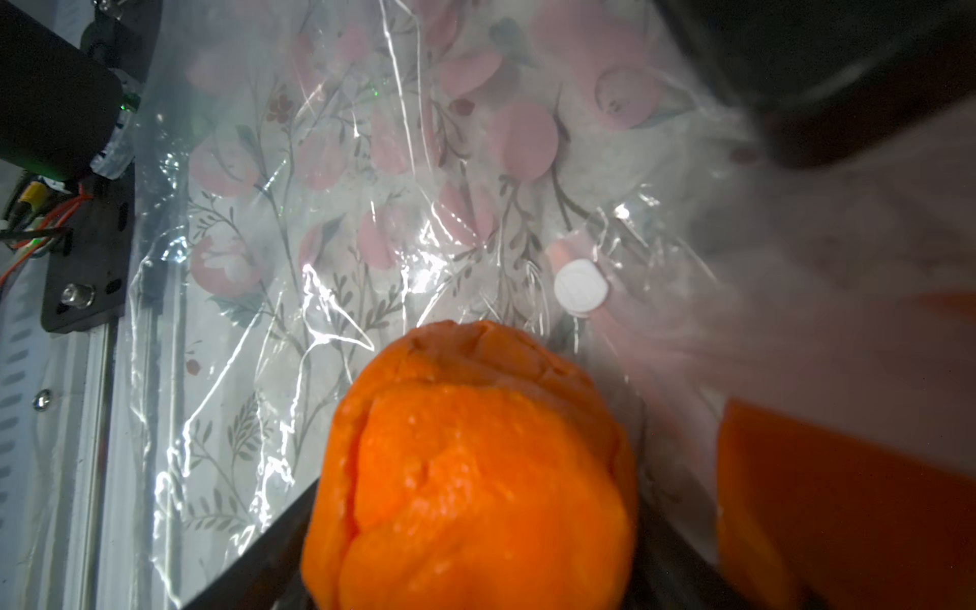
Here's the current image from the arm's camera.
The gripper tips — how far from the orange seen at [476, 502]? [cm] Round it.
Around 4 cm to the orange seen at [476, 502].
